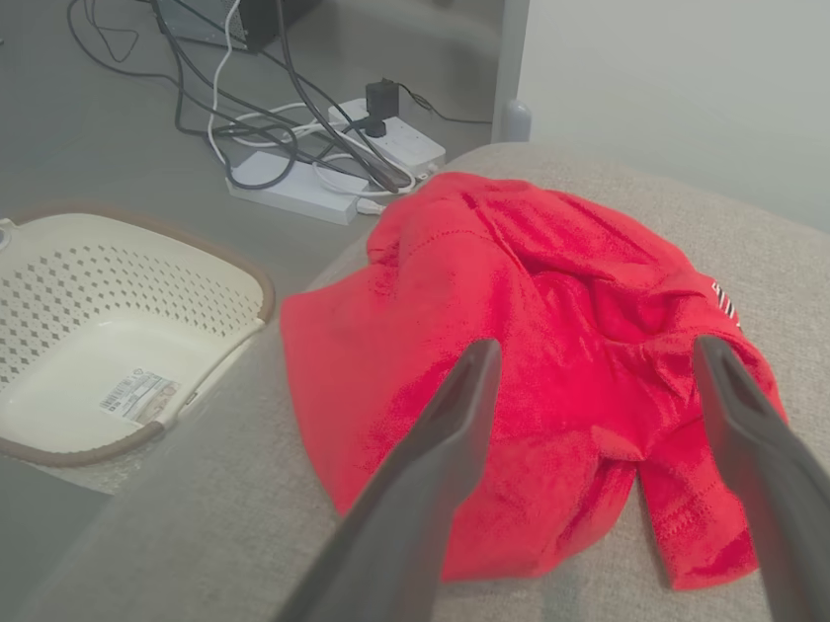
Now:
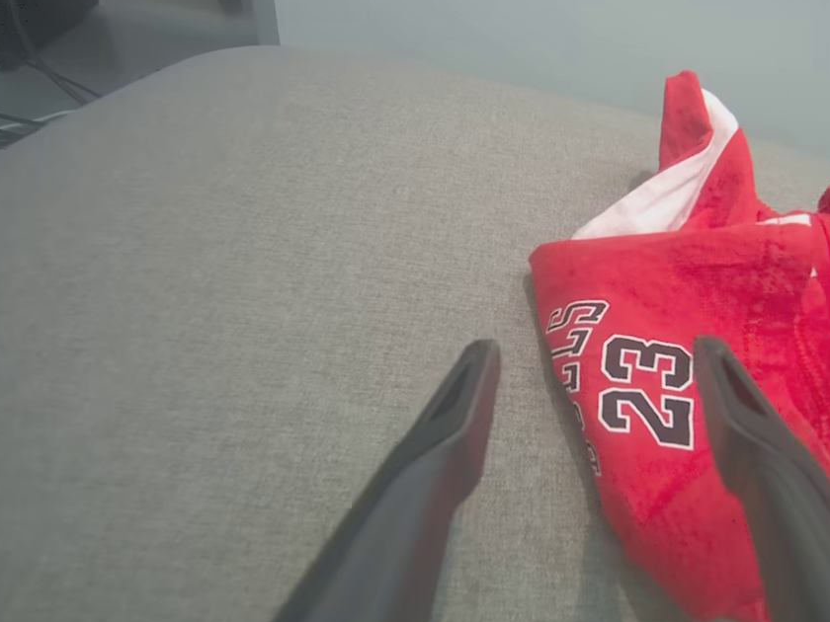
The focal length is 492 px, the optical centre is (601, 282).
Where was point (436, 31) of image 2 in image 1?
[674, 111]
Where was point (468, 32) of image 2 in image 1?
[709, 117]
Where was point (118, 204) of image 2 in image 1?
hidden
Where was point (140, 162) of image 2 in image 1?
hidden
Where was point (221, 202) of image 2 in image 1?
hidden
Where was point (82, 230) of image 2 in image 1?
hidden
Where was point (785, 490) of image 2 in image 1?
on the gripper
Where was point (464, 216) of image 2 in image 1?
hidden
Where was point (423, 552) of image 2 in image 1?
on the gripper
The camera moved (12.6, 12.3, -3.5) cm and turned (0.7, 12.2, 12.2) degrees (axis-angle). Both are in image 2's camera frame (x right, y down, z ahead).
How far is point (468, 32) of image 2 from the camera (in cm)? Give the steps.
In image 1: (709, 117)
Lens distortion: small
Corrected for the turn = (709, 117) rotated by (-0.7, -12.2, -12.2) degrees = (567, 119)
Disparity in x = 567 - 468 = 99 px
Pixels from centre = 567 - 601 = -34 px
Depth = (focal length × move right - pixels from centre × move ahead) / disparity = (492 × 12.6 - (-34) × (-3.5)) / 99 = (6199.2 - 119) / 99 = 6080.2 / 99 = 61.4 cm
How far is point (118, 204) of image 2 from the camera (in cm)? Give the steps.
In image 1: hidden, so can't triangulate
Depth ≈ 19.9 cm
